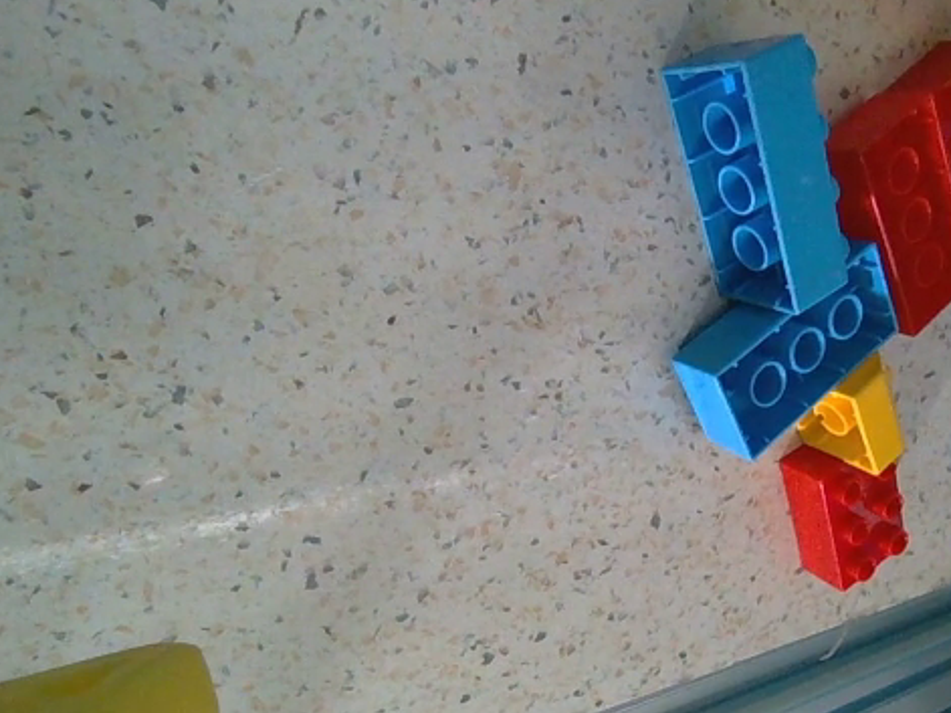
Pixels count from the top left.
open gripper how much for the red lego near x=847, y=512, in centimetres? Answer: 3.6cm
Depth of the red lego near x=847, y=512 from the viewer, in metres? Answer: 0.253m
